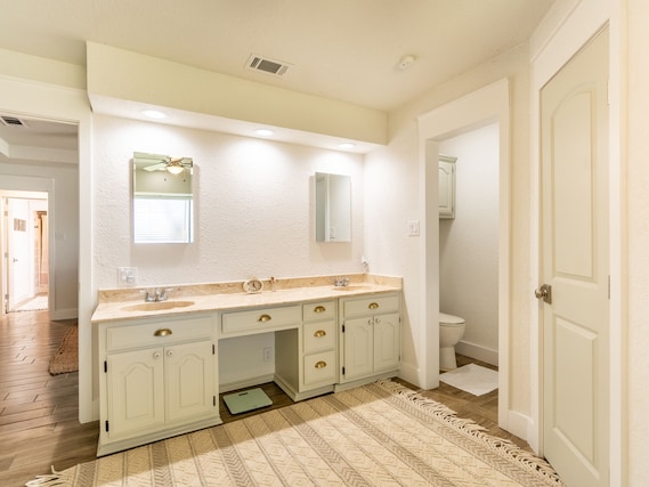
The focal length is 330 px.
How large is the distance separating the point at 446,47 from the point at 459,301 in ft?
8.41

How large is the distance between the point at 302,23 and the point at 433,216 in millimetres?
1699

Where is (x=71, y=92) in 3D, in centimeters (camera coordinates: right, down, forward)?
(-169, -100, 215)

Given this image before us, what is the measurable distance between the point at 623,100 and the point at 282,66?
1896 millimetres

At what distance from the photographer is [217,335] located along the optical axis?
213 centimetres

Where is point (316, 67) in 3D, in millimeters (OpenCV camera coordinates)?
(-59, -1236, 2299)

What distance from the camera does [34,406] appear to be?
7.82 ft

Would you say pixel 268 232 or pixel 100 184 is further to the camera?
pixel 268 232

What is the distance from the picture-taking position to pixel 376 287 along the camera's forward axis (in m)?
3.02

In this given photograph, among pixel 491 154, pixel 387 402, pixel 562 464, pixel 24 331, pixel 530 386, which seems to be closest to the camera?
pixel 562 464

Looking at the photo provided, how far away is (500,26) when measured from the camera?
6.13 feet

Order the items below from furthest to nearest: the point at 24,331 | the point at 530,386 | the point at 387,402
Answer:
1. the point at 24,331
2. the point at 387,402
3. the point at 530,386

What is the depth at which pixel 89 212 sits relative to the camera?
219 centimetres

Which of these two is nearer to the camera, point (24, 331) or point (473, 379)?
point (473, 379)

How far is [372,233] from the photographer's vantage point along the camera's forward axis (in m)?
3.29

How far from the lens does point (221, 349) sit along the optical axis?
8.72 feet

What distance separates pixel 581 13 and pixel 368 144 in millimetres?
1774

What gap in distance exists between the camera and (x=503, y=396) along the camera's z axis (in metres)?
2.12

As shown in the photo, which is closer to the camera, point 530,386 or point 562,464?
point 562,464

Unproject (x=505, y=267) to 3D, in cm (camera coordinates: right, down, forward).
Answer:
(116, 15, 210)

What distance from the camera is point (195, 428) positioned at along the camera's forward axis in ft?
6.77

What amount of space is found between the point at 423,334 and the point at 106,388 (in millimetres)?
2238

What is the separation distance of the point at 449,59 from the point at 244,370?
2.82m
